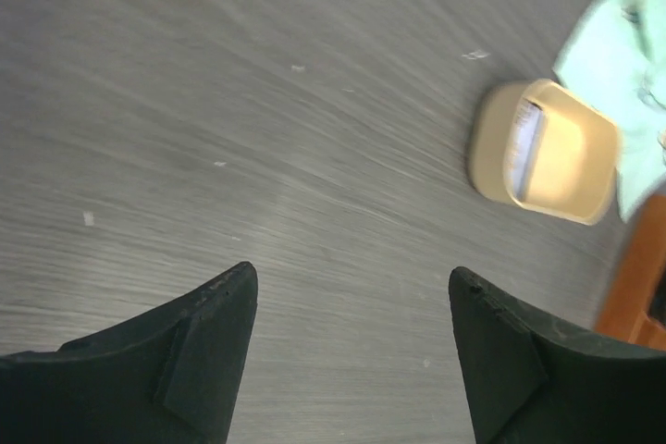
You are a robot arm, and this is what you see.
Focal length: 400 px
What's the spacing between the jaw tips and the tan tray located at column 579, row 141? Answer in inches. 14.9 in
